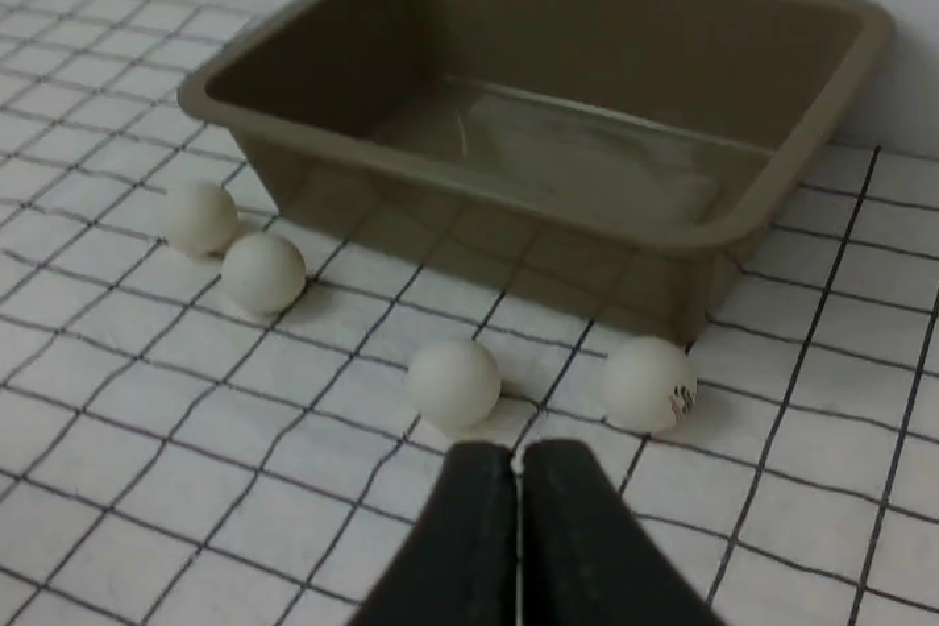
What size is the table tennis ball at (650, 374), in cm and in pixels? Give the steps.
Actual size: about 3.9 cm
Endpoints: (650, 338), (650, 432)
Size in pixels = 432 - 338 = 94 px
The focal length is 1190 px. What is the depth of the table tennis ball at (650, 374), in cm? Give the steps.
Depth = focal length * actual size / size in pixels = 1190 * 3.9 / 94 = 49.4 cm
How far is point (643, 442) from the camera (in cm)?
50.4
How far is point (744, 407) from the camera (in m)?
0.51
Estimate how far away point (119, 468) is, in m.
0.52
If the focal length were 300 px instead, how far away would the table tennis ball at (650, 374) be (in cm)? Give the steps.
Depth = focal length * actual size / size in pixels = 300 * 3.9 / 94 = 12.4 cm
